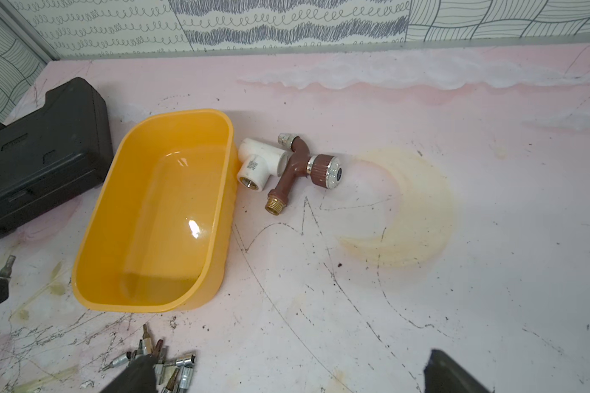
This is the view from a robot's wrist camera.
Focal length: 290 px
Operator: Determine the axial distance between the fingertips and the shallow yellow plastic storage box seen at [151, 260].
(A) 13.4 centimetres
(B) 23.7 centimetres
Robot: (B)
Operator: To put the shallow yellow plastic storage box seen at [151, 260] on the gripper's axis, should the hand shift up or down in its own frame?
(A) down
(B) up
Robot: (A)
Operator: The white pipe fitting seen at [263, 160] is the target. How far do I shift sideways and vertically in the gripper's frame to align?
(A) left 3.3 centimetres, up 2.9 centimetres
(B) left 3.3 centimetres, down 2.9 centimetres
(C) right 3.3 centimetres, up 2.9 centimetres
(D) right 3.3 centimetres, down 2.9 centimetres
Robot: (B)
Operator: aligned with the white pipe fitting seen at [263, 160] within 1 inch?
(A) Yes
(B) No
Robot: (B)
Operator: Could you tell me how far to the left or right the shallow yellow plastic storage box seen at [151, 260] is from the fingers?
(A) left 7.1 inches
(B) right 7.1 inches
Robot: (A)
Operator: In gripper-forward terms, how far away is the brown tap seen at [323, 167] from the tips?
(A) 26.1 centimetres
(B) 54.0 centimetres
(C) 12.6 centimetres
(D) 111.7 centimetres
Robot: (A)
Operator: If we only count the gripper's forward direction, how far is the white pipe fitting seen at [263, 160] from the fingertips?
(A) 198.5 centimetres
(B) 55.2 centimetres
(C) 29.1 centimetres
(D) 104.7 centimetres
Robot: (C)
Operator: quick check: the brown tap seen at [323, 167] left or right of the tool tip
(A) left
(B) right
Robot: (B)
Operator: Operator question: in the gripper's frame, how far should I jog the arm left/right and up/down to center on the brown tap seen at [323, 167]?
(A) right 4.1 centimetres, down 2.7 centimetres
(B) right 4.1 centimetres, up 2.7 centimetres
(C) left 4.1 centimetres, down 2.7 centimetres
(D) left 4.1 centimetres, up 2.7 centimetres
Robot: (A)
